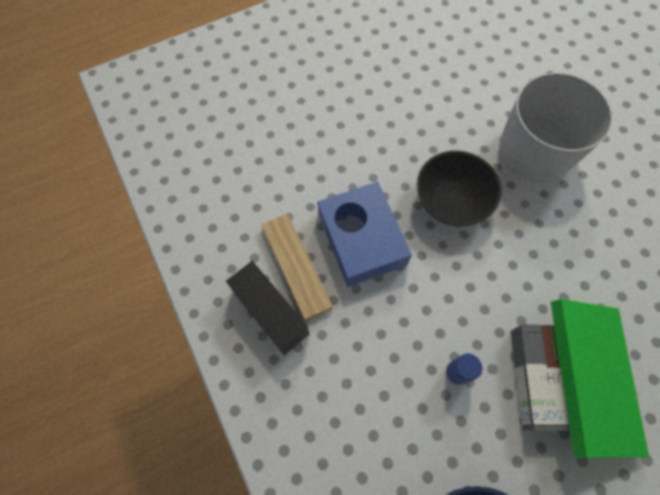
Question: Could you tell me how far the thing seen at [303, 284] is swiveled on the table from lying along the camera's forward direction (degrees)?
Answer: 24

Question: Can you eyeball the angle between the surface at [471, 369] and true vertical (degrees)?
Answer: 90

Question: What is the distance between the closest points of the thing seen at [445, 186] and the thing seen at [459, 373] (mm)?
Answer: 117

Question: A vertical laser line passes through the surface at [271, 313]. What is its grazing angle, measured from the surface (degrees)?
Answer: 90

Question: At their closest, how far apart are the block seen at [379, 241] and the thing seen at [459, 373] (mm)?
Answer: 95

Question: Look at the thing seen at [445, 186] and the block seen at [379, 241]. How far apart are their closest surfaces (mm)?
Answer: 29

